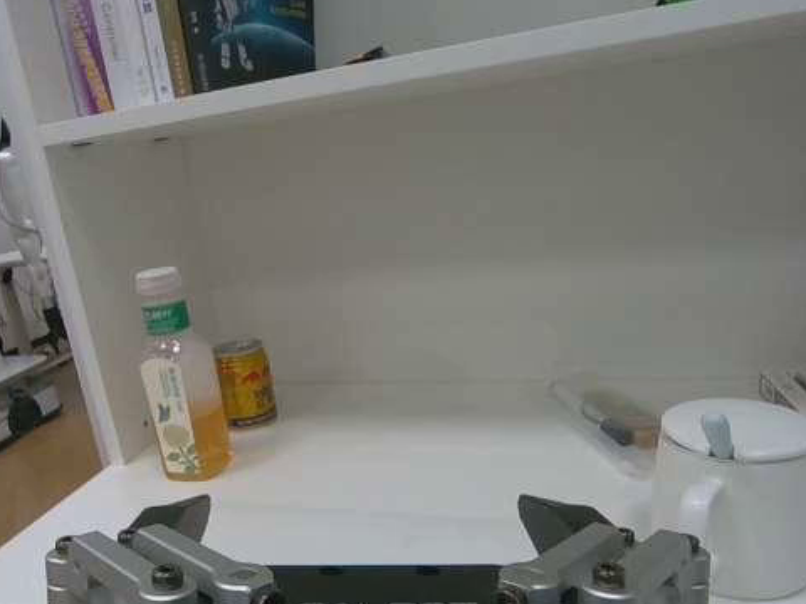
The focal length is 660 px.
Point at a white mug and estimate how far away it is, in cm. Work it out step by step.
Position in the image: (732, 500)
Edge pixels: (735, 398), (735, 598)
Apparent span = 598 − 398 = 200 px
Physical span ≈ 12.2 cm
Distance = focal length × physical span ÷ apparent span = 660 × 12.2 ÷ 200 = 40.3 cm
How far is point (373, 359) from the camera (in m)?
0.82
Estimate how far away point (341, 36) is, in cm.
71.1
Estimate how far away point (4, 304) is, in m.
3.67
